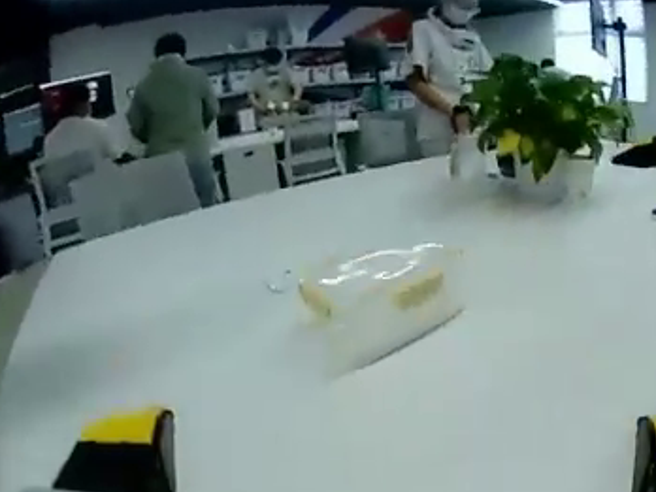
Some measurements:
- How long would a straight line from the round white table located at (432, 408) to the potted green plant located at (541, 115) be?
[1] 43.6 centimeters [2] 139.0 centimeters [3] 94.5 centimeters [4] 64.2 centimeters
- 4
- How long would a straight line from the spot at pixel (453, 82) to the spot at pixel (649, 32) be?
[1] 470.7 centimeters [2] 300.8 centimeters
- 1
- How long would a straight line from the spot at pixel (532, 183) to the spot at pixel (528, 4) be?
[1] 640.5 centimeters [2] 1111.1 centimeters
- 1
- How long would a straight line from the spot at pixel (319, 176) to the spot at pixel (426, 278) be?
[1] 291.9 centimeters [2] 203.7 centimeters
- 1
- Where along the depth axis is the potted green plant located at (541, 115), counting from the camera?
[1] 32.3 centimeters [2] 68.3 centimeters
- 2
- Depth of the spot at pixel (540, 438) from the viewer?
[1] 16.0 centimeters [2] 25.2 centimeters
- 2
